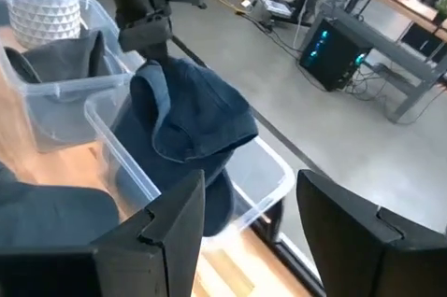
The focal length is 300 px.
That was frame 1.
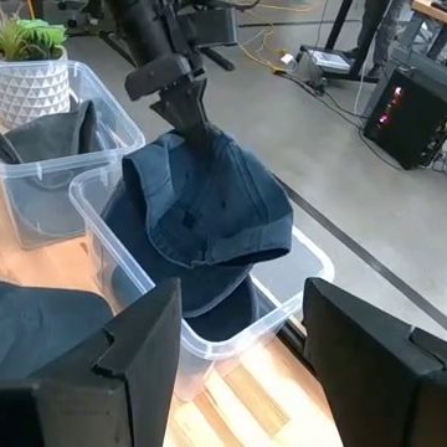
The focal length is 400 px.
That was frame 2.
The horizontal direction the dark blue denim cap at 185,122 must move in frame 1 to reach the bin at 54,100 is left.
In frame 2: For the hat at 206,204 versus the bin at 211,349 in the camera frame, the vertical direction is up.
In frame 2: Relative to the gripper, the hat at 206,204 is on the left.
